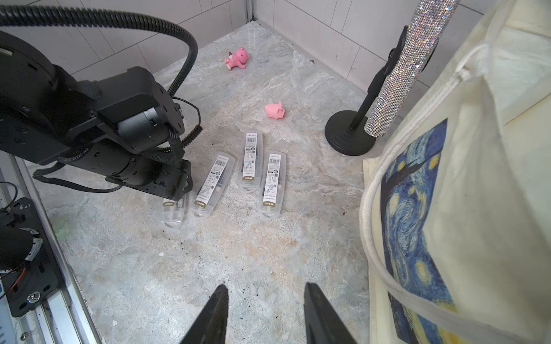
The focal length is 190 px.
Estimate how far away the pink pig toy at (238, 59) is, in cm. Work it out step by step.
Real size: about 6.8 cm
Opposite edges: (226, 65), (248, 55)
Size in the image = sqrt((248 - 226)^2 + (65 - 55)^2) = 24 px
Depth = focal length * real size / size in the image = 190 * 6.8 / 24 = 53.8 cm
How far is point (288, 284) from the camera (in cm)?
33.0
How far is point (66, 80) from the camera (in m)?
0.16
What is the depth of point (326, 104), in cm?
50.2
